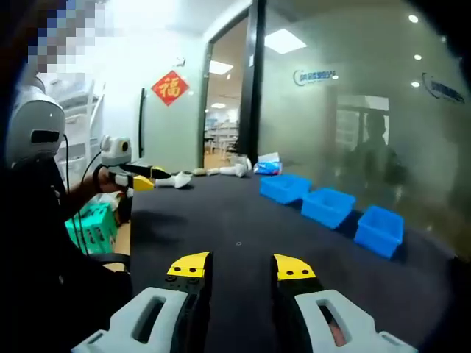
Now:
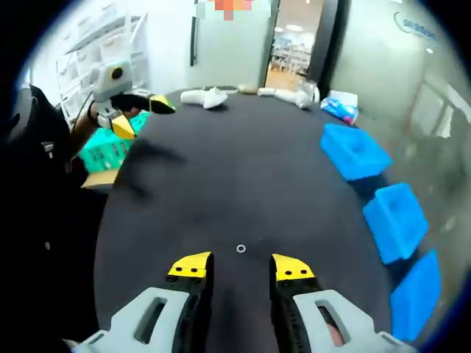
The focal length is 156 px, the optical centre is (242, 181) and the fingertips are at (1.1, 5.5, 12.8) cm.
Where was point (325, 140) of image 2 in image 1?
[263, 188]
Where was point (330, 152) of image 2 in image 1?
[268, 193]
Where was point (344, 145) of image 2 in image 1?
[277, 186]
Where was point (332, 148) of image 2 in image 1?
[269, 191]
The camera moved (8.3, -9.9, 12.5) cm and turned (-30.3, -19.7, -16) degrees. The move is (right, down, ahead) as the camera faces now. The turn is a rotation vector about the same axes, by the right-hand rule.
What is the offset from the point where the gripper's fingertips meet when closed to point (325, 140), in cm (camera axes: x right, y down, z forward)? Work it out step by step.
In image 1: (263, 188)
Lens distortion: too large to triangulate
Estimated depth ≈ 28.8 cm
Right of the camera ≈ 17.4 cm
Down from the camera ≈ -8.5 cm
From the fingertips = (right, down, depth) - fingertips = (17.4, -8.5, 28.8) - (1.1, 5.5, 12.8) = (16.3, -14.0, 16.0) cm
If I closed now, would that point be between the fingertips? no
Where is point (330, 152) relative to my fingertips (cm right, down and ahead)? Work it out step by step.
In image 1: (268, 193)
Lens distortion: too large to triangulate
Estimated depth ≈ 28.0 cm
Right of the camera ≈ 18.0 cm
Down from the camera ≈ -5.9 cm
From the fingertips = (right, down, depth) - fingertips = (18.0, -5.9, 28.0) - (1.1, 5.5, 12.8) = (16.9, -11.4, 15.2) cm
If I closed now, would that point be between the fingertips? no
